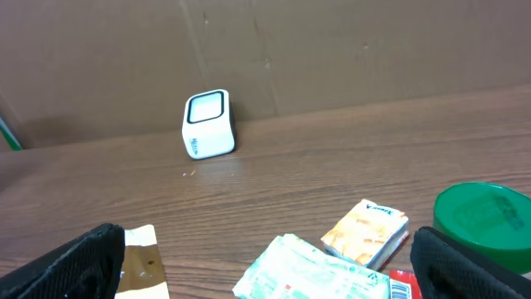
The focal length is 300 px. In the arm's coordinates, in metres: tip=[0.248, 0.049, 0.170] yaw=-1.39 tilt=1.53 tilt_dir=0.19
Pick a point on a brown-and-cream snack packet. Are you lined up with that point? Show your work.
Brown-and-cream snack packet: at (143, 280)
Where the gripper would land if it went straight down: below the picture
Gap right in the picture ≈ -0.182 m
Gap up in the picture ≈ 0.144 m
Picture right, in the arm's axes = (cos(yaw), sin(yaw)) = (cos(-1.39), sin(-1.39)) = (0.180, -0.984)
Picture up, in the arm's axes = (-sin(yaw), cos(yaw)) = (0.984, 0.180)
Move = gap right * picture right + gap up * picture up = -0.182 * (0.180, -0.984) + 0.144 * (0.984, 0.180) = (0.109, 0.205) m
Goal = tip + move = (0.248, 0.049) + (0.109, 0.205) = (0.357, 0.254) m
Length of the move = sqrt(0.109^2 + 0.205^2) = 0.232 m
Lined up (within 0.02 m)? 0.232 >= 0.02, so no
